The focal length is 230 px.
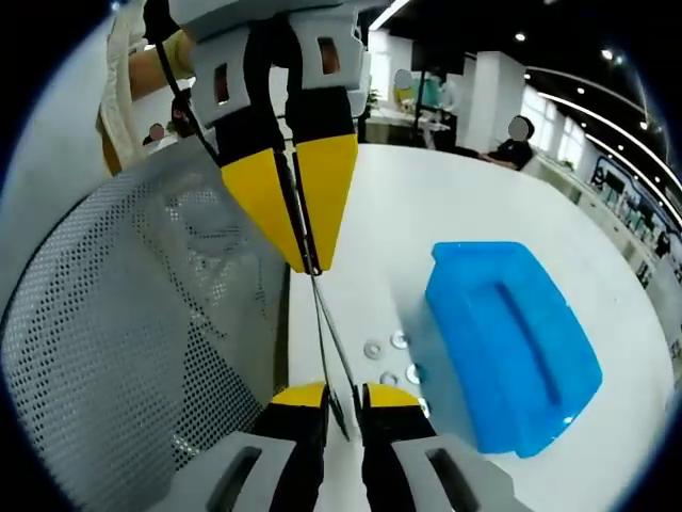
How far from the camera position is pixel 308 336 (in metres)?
0.166

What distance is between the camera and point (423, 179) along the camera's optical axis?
412mm

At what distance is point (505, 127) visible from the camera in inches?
91.28

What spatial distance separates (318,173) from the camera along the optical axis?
67 millimetres

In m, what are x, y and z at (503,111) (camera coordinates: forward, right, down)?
(2.132, 2.466, -2.490)

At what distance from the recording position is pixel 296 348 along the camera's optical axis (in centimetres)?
15.9

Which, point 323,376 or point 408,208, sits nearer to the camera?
point 323,376

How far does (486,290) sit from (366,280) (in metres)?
0.127

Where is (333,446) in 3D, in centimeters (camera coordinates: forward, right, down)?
(10.9, -0.7, 10.7)

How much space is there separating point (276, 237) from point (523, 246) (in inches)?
8.93

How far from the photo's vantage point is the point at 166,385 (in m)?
0.100

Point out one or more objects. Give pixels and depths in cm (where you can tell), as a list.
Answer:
- tweezers (337,344)
- blue rectangular container (512,341): 15.6 cm
- white table (448,213): 31.4 cm

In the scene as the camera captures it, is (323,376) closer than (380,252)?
Yes

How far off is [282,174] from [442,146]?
2.441 metres

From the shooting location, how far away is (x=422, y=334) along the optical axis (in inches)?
6.69

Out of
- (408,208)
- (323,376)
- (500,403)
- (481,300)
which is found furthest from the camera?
(408,208)

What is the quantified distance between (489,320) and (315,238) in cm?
18.4

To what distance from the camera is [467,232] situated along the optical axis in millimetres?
282
